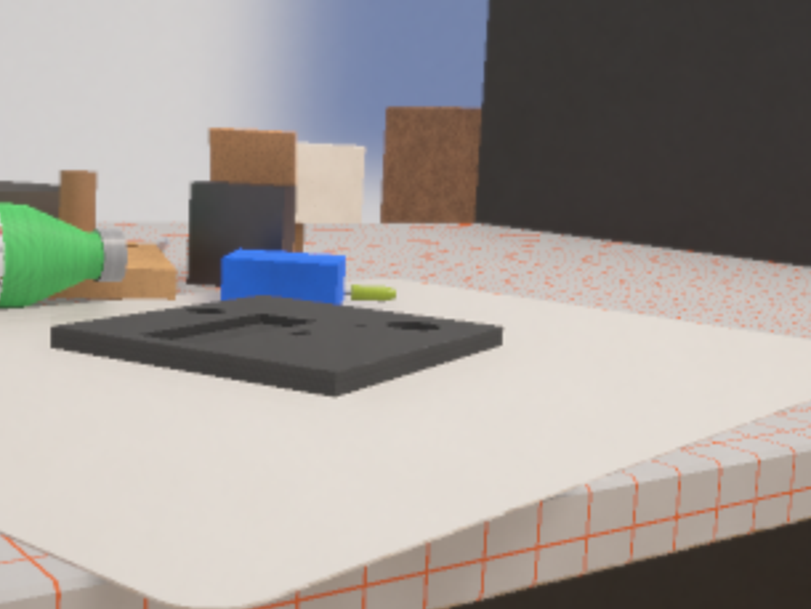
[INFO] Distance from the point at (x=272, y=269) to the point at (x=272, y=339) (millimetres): 165
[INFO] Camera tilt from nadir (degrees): 82
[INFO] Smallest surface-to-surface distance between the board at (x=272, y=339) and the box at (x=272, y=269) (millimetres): 15
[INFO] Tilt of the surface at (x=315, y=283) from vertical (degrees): 0
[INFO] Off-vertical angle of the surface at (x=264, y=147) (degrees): 11
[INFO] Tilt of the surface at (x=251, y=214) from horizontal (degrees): 90
